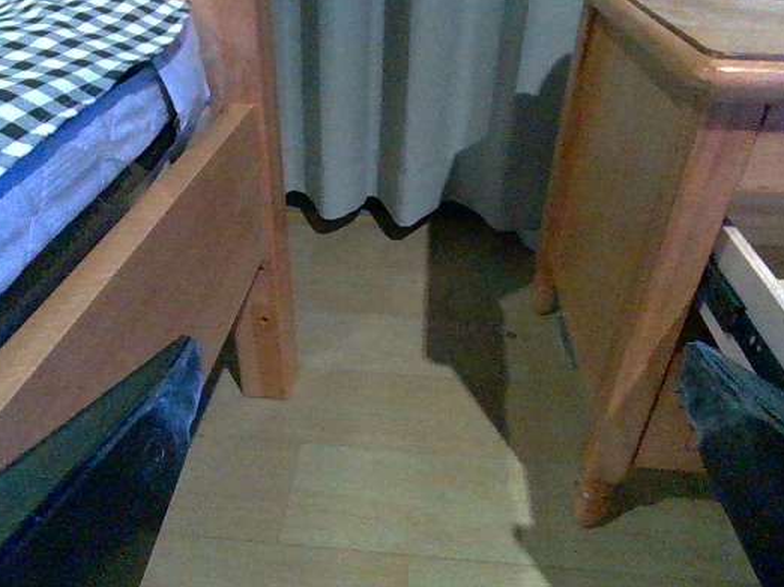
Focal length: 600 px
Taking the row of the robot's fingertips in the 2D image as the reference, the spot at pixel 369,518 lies below it.
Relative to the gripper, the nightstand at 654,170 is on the right.
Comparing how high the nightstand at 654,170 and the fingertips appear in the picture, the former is higher.
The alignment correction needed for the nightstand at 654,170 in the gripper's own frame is 20cm to the right and 11cm down.
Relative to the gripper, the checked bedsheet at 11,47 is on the left.
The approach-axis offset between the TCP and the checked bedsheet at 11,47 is 28cm.
